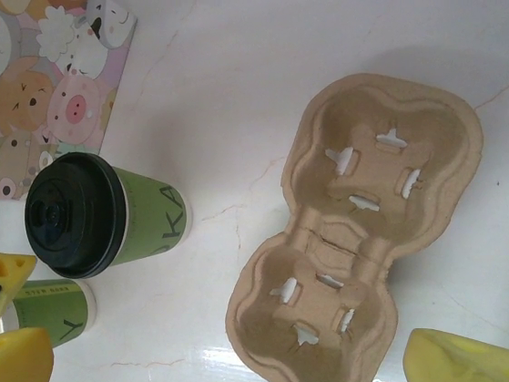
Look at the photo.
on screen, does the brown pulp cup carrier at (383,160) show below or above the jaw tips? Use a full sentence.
In the picture, the brown pulp cup carrier at (383,160) is above the jaw tips.
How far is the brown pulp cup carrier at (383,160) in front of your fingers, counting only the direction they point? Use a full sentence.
The forward distance from the fingertips along the gripper's axis to the brown pulp cup carrier is 17.7 centimeters.
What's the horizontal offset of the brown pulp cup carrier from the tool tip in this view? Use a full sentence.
The side-to-side move that centers the gripper on the brown pulp cup carrier is 11.1 centimeters right.
